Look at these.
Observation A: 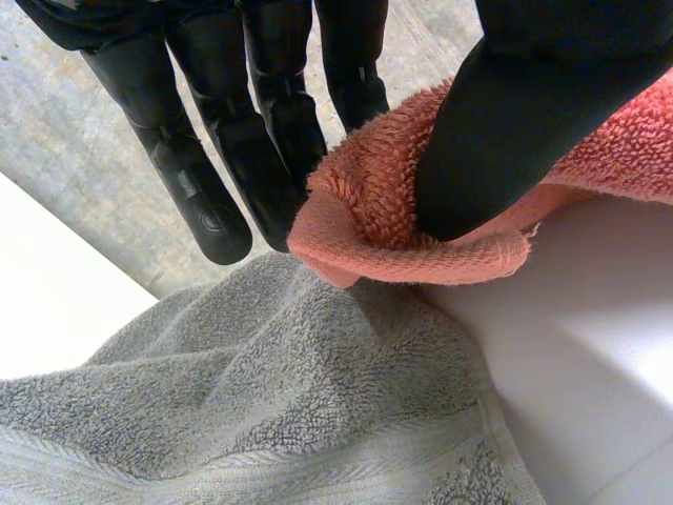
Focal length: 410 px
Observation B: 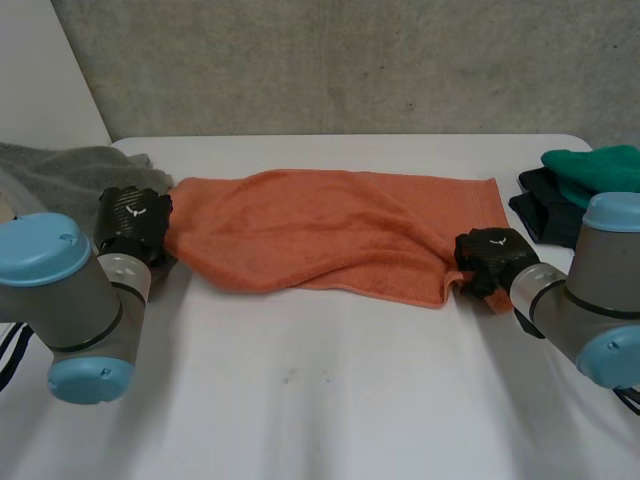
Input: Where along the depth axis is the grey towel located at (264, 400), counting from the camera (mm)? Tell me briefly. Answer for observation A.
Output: Around 204 mm.
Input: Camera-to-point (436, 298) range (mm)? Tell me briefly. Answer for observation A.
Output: The camera is 221 mm from point (436, 298).
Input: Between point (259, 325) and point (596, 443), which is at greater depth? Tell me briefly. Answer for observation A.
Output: Probably point (259, 325).
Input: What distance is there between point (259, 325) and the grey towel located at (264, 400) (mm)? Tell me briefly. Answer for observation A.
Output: Close to 119 mm.
